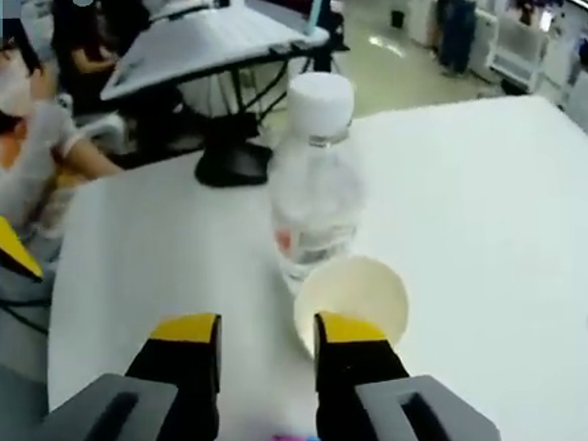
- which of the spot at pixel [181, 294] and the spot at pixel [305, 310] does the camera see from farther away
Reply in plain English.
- Between the spot at pixel [181, 294] and the spot at pixel [305, 310], the object deeper in the scene is the spot at pixel [181, 294].
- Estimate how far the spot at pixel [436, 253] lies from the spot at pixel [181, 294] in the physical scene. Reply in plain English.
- A string stretched from the spot at pixel [181, 294] to the spot at pixel [436, 253] would measure 24.9 cm.
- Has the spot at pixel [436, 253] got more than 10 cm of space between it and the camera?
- Yes
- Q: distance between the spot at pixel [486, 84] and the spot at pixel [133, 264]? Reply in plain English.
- Taking depth into account, the spot at pixel [486, 84] and the spot at pixel [133, 264] are 360.6 cm apart.
